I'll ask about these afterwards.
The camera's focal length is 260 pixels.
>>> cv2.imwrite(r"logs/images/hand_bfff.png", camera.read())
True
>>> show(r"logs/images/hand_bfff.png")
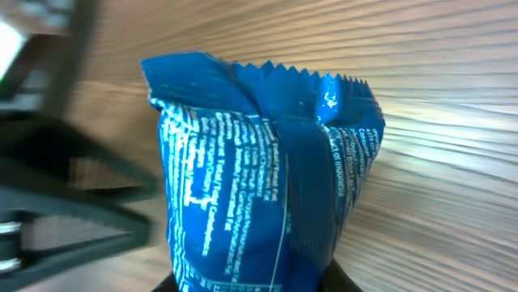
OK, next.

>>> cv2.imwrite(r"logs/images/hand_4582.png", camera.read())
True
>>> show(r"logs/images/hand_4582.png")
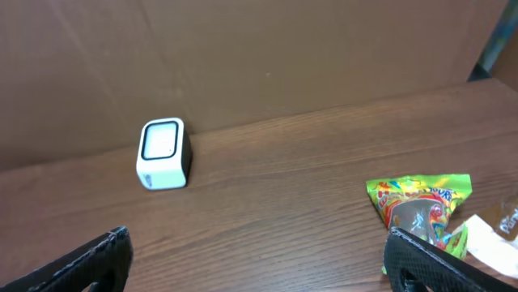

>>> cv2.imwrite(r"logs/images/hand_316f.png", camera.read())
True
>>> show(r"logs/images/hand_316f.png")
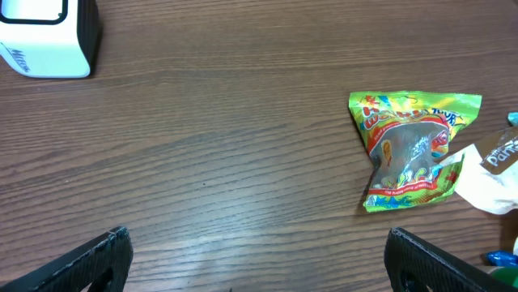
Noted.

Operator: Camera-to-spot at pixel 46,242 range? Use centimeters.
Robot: 25.7
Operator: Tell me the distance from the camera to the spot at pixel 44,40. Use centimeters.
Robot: 28.7
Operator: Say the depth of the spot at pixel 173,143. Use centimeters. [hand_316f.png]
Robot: 31.3
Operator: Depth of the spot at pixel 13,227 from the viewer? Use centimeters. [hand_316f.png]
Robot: 26.0
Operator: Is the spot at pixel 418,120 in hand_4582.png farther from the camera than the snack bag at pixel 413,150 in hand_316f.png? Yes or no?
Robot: yes
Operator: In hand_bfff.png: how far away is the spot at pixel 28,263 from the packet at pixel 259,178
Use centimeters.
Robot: 13.9
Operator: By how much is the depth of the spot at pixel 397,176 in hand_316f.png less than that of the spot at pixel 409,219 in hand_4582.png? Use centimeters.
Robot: 8.9
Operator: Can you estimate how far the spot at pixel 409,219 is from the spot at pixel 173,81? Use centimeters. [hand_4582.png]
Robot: 48.3
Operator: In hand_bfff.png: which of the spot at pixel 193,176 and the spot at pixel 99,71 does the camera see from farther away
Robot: spot at pixel 99,71
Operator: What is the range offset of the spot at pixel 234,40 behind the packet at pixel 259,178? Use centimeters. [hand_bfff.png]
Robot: 19.0
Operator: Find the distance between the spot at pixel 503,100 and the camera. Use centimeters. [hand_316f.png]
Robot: 38.9
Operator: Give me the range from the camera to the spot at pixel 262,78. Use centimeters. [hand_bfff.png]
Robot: 6.9
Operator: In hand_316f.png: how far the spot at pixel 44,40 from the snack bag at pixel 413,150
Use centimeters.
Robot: 41.3
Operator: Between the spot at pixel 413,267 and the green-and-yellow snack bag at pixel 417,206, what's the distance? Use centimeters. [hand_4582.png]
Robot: 32.7
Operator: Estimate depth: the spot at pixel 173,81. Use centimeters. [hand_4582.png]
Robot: 54.1
